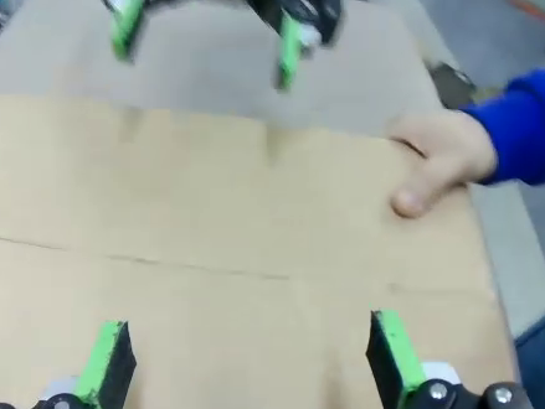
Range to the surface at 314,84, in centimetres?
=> Around 52.6 cm.
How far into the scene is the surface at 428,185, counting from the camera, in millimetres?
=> Around 287 mm.
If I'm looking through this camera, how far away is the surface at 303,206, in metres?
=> Around 0.273 m.
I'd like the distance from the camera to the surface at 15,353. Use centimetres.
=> Around 18.1 cm.
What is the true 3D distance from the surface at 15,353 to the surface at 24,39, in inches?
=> Around 18.4 in.
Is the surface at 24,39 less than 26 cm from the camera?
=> No.
